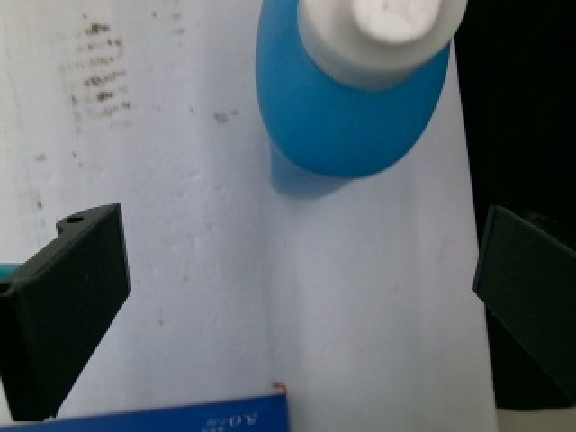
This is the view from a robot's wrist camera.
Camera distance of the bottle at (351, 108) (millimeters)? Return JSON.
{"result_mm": 93}
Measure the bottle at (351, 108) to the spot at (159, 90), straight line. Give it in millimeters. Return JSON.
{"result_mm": 201}
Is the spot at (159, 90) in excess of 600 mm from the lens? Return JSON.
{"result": false}
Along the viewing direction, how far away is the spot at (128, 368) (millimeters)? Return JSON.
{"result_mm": 258}
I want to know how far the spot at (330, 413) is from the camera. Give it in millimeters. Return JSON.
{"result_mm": 265}
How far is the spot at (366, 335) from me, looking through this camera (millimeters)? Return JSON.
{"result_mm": 266}
